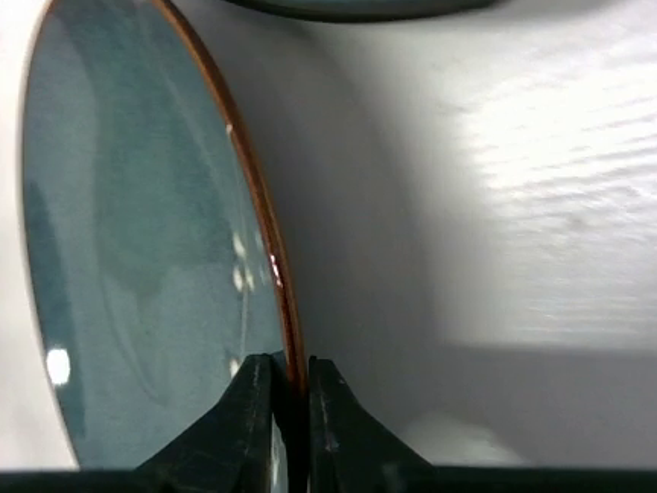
| point (x=353, y=34) distance from lens | 149 mm |
| point (x=476, y=394) distance from lens | 139 mm |
| point (x=236, y=477) distance from lens | 73 mm |
| point (x=464, y=172) distance from lens | 133 mm |
| point (x=140, y=460) distance from lens | 229 mm |
| point (x=631, y=194) distance from lens | 111 mm |
| sensor-to-point (x=247, y=254) distance | 175 mm |
